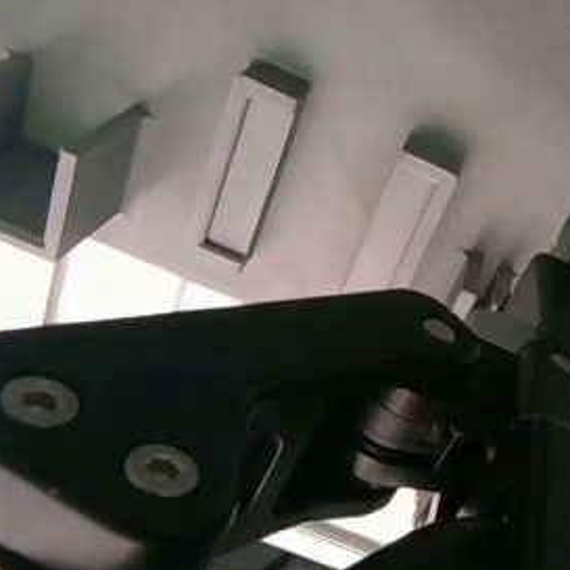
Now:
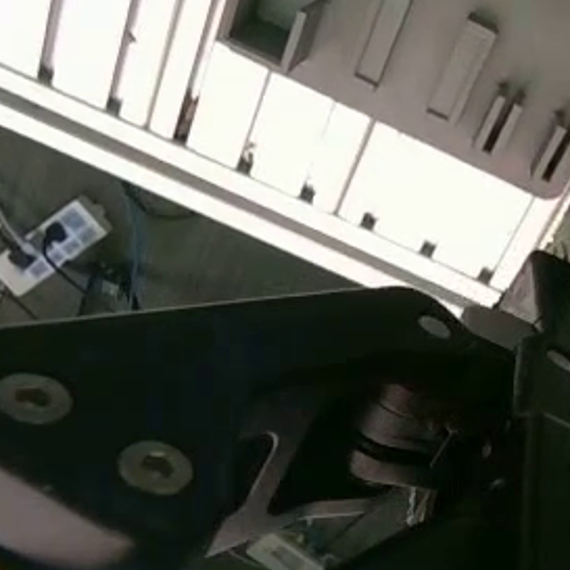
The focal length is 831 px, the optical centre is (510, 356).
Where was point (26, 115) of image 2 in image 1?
out of view
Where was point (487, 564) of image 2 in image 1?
on the gripper
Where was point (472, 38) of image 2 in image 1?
[413, 182]
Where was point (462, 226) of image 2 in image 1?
hidden
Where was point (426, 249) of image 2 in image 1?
hidden
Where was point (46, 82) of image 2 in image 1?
out of view
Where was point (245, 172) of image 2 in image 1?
hidden
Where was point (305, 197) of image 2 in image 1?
hidden
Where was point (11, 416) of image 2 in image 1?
on the gripper
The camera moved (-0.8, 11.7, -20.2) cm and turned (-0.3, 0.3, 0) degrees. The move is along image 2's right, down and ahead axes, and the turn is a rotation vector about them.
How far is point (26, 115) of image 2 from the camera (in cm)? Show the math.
Match in image 1: out of view, so can't triangulate
Estimated depth ≈ 47.8 cm
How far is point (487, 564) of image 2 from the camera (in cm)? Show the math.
Match in image 1: it moves with the camera, so can't triangulate
Estimated depth ≈ 8.5 cm
